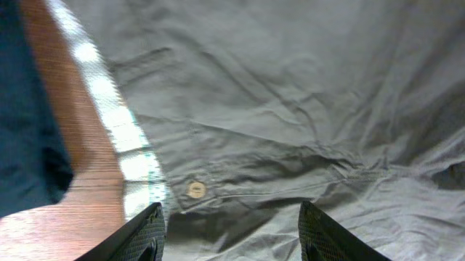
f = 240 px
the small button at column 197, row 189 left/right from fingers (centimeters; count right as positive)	-3.5
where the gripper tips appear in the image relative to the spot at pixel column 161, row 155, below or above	below
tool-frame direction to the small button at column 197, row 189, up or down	down
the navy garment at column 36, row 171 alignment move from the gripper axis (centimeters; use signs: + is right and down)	[-13.9, 2.7]
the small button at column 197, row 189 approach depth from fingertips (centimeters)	11.3
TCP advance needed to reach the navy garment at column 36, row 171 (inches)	2.6
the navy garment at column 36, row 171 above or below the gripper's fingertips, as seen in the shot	above
